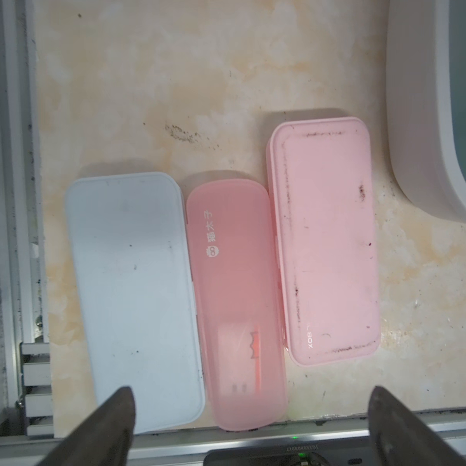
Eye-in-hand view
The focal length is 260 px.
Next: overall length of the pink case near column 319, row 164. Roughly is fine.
Somewhere around 0.20 m.
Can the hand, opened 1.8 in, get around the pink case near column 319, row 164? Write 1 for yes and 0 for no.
0
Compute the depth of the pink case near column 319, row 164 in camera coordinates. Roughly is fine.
0.22 m.
